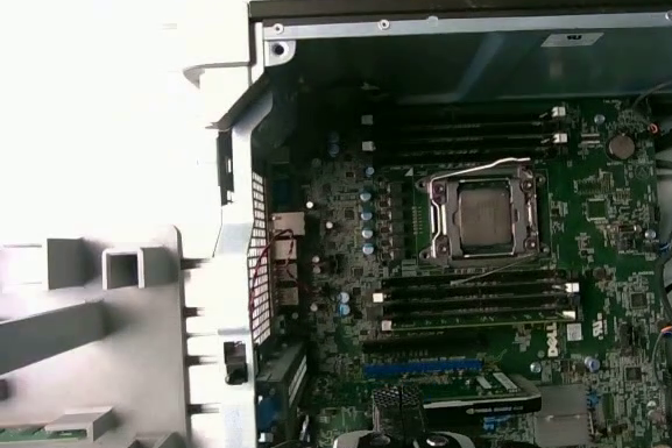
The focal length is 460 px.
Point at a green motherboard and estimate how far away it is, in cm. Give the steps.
Location: (497, 328)
Edge pixels: (282, 306), (653, 287)
Apparent size = sqrt((653 - 282)^2 + (306 - 287)^2) = 371 px
Physical size ≈ 29.4 cm
Distance = focal length * physical size / apparent size = 460 * 29.4 / 371 = 36.5 cm
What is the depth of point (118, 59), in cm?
38.3
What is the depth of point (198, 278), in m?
0.379
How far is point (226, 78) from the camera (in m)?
0.217
